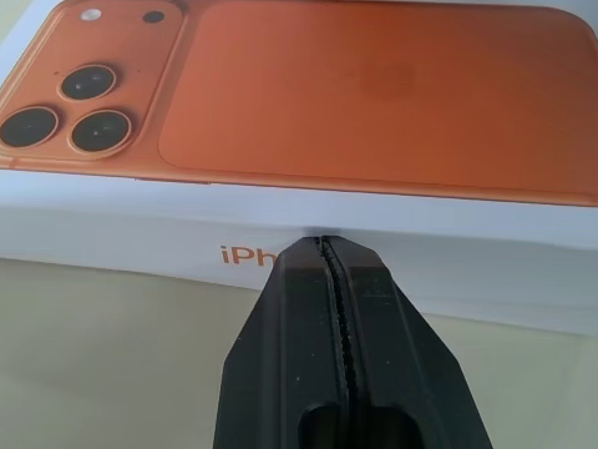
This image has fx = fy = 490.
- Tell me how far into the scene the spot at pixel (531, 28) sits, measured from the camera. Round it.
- That's 5 inches.
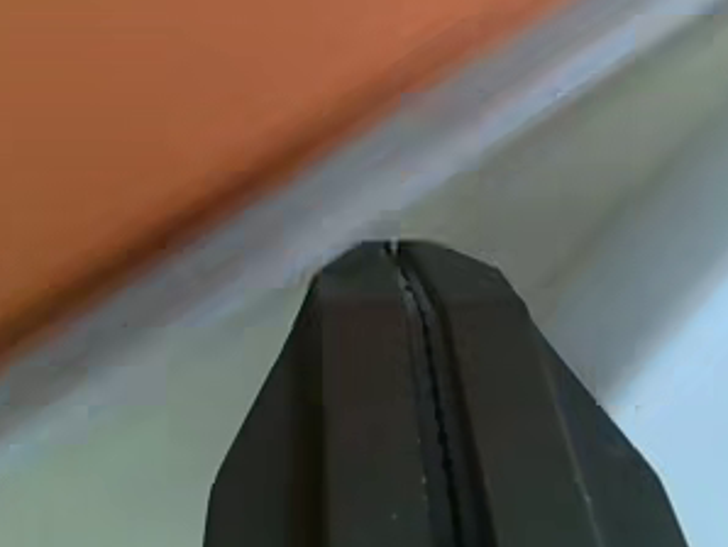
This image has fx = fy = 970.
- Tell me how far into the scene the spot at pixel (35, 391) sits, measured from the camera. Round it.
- That's 3 inches.
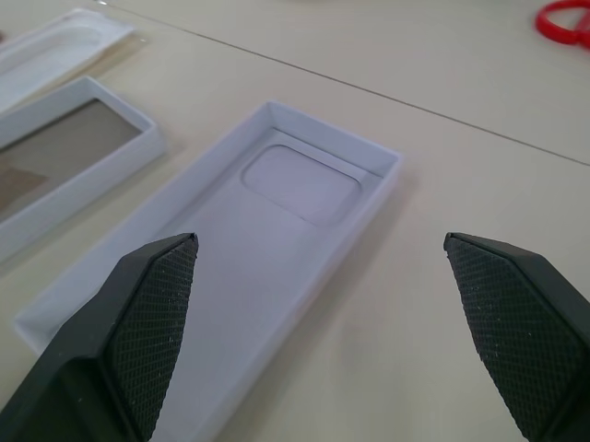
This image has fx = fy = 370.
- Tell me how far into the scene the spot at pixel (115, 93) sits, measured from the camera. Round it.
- That's 12 inches.
